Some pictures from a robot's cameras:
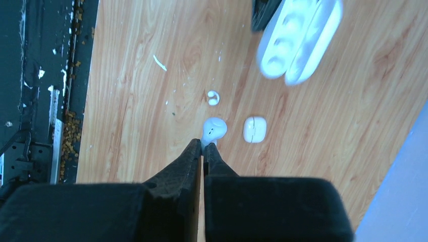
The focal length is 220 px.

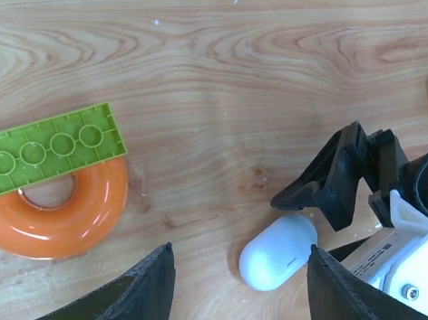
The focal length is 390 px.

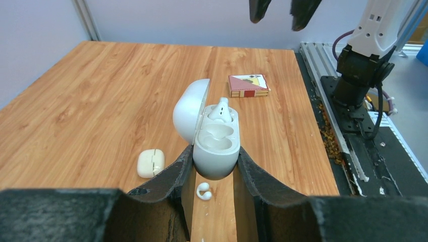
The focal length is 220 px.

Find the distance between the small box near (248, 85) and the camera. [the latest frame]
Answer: 52.7 cm or so.
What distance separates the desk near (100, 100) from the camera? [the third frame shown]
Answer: Maybe 51.5 cm.
